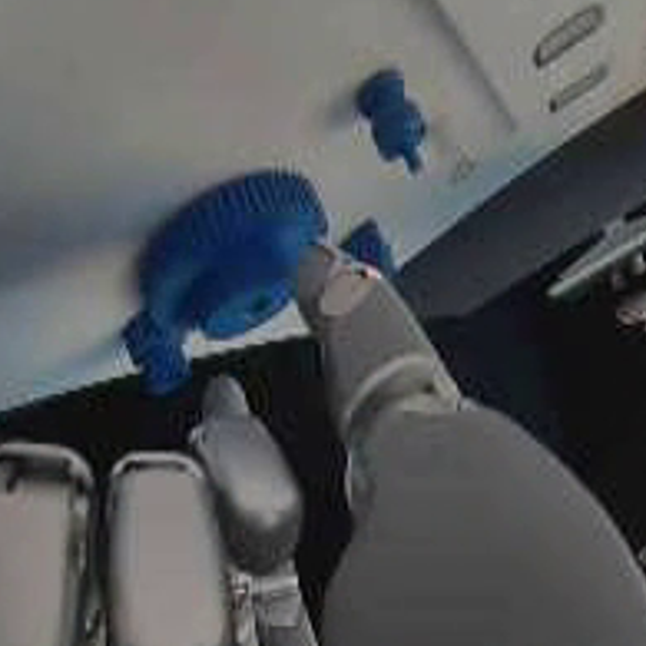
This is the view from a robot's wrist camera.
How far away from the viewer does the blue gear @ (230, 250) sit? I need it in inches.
roughly 4.8 inches

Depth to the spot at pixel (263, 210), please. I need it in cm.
roughly 12.0 centimeters

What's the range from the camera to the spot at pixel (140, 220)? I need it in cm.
roughly 11.1 centimeters

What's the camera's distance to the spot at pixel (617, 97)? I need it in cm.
roughly 17.6 centimeters

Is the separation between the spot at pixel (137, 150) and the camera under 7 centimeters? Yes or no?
no

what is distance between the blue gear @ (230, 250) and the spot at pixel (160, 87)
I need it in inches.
roughly 1.8 inches

